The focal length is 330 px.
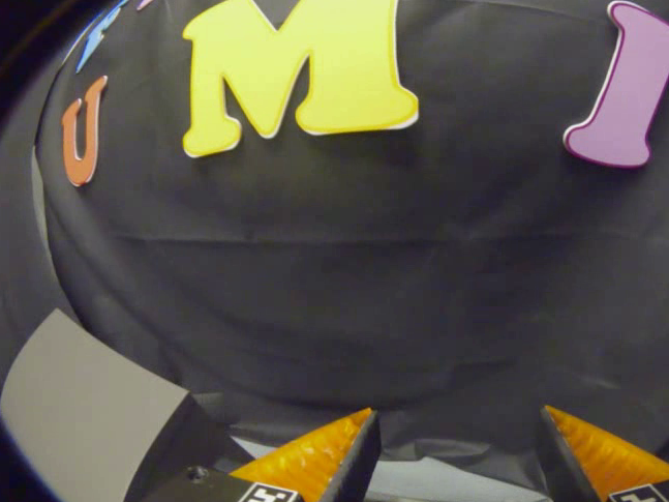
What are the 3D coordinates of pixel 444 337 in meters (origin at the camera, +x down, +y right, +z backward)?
(0.173, 0.185, -0.535)

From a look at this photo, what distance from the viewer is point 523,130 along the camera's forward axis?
32.6cm

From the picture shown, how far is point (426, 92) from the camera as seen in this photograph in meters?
0.341

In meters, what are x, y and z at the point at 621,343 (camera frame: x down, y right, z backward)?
(0.168, 0.450, -0.367)

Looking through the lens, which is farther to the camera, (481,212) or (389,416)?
(389,416)

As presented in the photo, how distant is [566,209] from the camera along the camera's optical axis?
35.4cm

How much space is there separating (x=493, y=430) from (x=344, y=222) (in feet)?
2.101

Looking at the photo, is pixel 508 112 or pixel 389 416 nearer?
pixel 508 112

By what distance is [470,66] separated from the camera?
30.6cm

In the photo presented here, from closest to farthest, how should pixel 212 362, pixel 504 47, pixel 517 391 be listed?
pixel 504 47
pixel 517 391
pixel 212 362

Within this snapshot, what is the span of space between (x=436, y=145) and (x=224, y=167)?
1.062 feet

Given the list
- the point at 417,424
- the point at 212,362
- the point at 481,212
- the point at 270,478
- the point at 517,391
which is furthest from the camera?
the point at 212,362

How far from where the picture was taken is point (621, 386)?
14.74 inches

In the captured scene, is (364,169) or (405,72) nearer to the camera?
(405,72)

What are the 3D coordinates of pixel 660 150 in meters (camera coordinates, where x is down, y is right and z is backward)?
(-0.173, 0.385, -0.252)

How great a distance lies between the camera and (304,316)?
23.92 inches

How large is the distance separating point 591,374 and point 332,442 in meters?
0.569

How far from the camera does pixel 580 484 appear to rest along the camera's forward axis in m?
0.054

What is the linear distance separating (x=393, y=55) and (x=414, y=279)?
14.35 inches

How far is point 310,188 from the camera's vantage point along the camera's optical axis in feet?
1.517

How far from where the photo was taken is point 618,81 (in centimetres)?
23.4

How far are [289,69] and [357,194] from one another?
0.743ft

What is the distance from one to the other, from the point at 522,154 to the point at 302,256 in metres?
0.360
